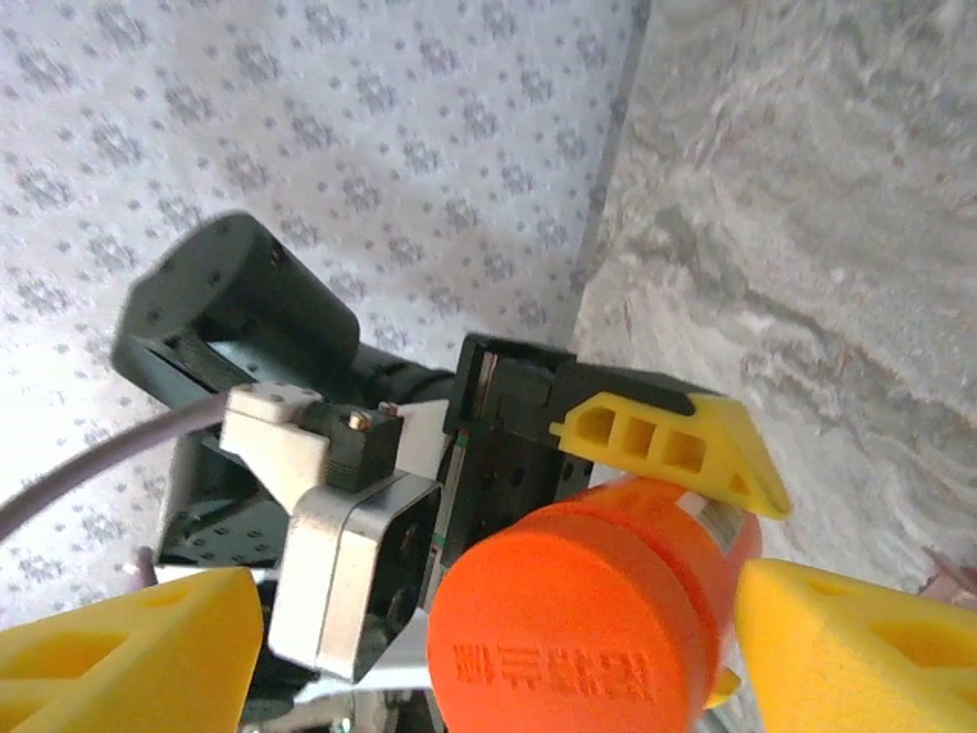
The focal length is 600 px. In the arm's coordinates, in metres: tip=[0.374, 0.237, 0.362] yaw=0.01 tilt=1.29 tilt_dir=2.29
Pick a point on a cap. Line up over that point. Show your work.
Cap: pixel (573, 640)
Where the gripper would land: (597, 591)
Error right in the picture ≈ -0.006 m
Error up in the picture ≈ -0.008 m
Picture right, in the arm's axes = (cos(yaw), sin(yaw)) = (cos(0.01), sin(0.01)) = (1.000, 0.010)
Picture up, in the arm's axes = (-sin(yaw), cos(yaw)) = (-0.010, 1.000)
Move = error right · picture right + error up · picture up = -0.006 · (1.000, 0.010) + (-0.008) · (-0.010, 1.000) = (-0.006, -0.008) m
Target = tip + move = (0.374, 0.237) + (-0.006, -0.008) = (0.368, 0.229) m
Length of the move = √((-0.006)² + (-0.008)²) = 0.010 m
Lined up before moving (within 0.02 m)? 0.010 < 0.02, so yes
